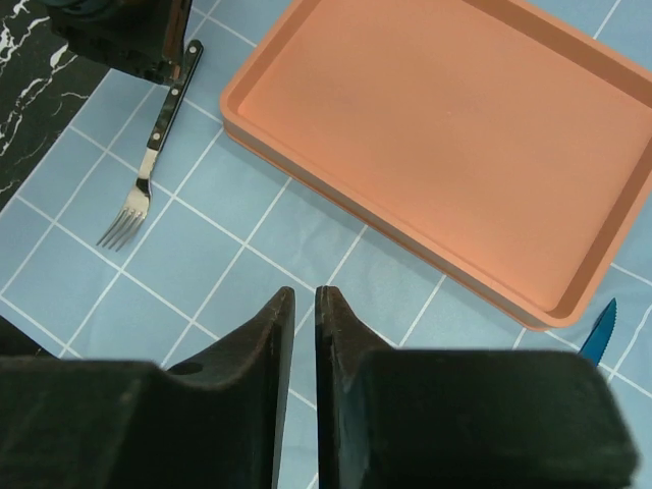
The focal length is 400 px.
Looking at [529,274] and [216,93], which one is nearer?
[529,274]

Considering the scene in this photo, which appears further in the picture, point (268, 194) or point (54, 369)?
point (268, 194)

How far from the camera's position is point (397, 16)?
1.219 ft

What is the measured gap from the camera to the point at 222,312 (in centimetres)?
35.3

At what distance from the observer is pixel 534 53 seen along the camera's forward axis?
14.25 inches

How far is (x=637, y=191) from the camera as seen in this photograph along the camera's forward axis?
0.32 m

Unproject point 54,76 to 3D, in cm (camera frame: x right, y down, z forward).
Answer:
(-26.8, -16.8, 38.9)

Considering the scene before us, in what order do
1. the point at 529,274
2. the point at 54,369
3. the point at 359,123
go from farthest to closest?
the point at 359,123 → the point at 529,274 → the point at 54,369

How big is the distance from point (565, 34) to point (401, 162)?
17.9 centimetres

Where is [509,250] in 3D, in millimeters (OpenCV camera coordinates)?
(156, 1, 339)

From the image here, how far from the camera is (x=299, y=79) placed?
36.7 cm

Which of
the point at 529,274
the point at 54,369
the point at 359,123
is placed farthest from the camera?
the point at 359,123

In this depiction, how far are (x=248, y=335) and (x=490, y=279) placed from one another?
10.43 inches

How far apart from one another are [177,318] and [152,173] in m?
0.14

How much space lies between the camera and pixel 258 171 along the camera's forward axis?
1.208ft

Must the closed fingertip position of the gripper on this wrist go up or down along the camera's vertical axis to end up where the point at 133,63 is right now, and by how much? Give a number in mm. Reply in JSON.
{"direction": "up", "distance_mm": 135}

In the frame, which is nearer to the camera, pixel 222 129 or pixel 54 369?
pixel 54 369

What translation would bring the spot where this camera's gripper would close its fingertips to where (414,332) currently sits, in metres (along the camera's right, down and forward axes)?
(0.083, 0.056, 0.195)

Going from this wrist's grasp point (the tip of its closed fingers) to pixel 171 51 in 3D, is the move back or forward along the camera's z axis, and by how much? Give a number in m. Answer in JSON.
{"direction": "forward", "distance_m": 0.109}

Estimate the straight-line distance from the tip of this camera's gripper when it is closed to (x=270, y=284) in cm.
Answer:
21.0

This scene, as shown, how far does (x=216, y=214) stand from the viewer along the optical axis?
0.36 metres

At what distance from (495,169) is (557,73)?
10.8 cm

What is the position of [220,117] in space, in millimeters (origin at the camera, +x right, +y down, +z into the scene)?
(-100, -123, 376)

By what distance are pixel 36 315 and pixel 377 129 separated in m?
0.35

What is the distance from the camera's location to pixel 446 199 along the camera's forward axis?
1.140ft

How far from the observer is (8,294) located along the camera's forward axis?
0.36m

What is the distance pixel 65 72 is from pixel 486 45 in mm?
404
